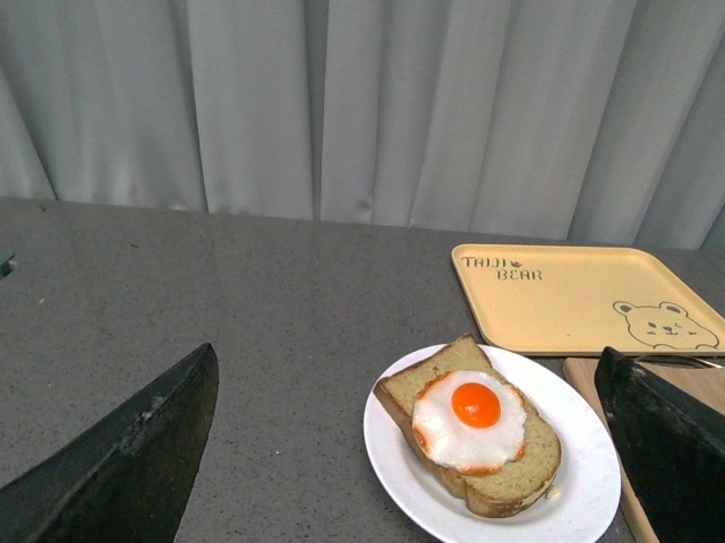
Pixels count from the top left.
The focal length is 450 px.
distance left right from fingers to the fried egg, in inches? Digits only. Count right as positive.
3

